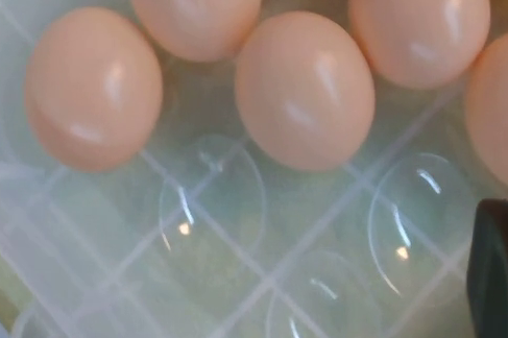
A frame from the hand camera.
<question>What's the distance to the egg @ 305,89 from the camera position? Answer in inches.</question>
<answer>Approximately 7.0 inches.</answer>
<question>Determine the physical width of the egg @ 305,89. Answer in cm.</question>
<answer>Approximately 4.1 centimetres.</answer>
